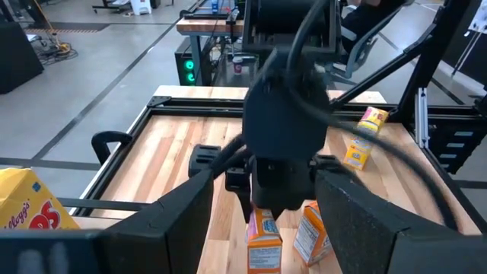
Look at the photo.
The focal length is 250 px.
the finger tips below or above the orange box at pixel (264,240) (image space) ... Above.
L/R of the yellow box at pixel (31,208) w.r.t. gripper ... Left.
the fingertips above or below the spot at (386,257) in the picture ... Above.
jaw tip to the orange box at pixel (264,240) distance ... 19.2 cm.
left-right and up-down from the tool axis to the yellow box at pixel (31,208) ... Left by 18.2 cm / down by 6.4 cm.
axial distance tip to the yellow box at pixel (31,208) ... 6.8 cm.
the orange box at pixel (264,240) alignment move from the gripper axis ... Right by 1.1 cm / down by 14.6 cm.
